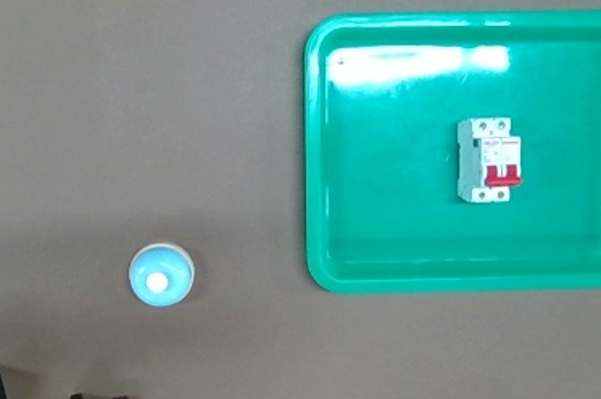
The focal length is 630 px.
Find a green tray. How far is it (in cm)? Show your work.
Pixel: (393, 79)
Edge pixels: (481, 11), (485, 288)
Span in pixels = sqrt((485 - 481)^2 + (288 - 11)^2) = 277 px
True span: about 26.3 cm
Distance from the camera = focal length * true span / span in pixels = 630 * 26.3 / 277 = 59.8 cm
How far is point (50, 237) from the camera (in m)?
0.63
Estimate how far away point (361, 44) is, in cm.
59.6
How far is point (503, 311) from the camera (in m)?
0.65
